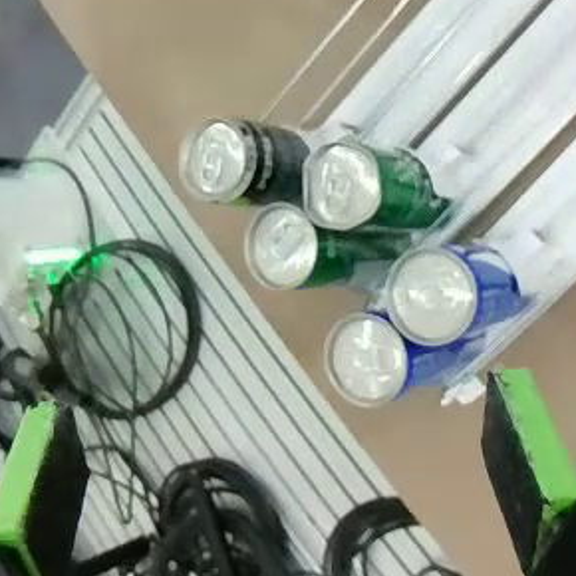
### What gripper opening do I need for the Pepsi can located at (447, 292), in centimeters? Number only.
4.7

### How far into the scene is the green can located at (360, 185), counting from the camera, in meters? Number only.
0.395

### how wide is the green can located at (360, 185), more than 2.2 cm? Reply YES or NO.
YES.

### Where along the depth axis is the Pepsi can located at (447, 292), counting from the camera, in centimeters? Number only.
36.7

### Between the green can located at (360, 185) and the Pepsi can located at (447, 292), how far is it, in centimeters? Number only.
7.6

